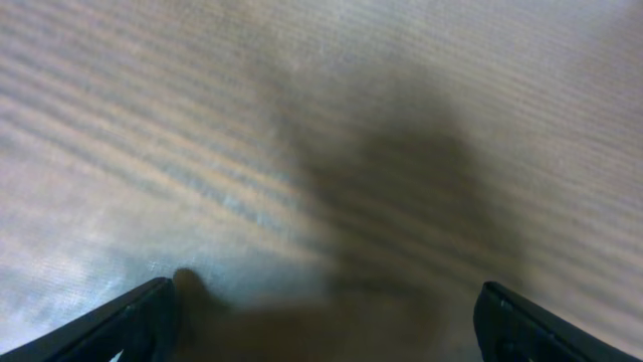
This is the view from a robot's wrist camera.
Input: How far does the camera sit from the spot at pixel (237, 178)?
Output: 11.3 centimeters.
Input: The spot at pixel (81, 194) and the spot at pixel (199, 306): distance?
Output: Somewhere around 5.3 centimeters.
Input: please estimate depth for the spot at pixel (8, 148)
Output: I'd say 10.5 centimeters.
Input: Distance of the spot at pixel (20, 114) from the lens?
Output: Maybe 10.9 centimeters.
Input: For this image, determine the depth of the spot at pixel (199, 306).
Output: That's 10.0 centimeters.
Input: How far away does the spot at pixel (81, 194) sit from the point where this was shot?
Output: Estimated at 10.4 centimeters.
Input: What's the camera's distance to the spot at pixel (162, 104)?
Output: Somewhere near 11.7 centimeters.
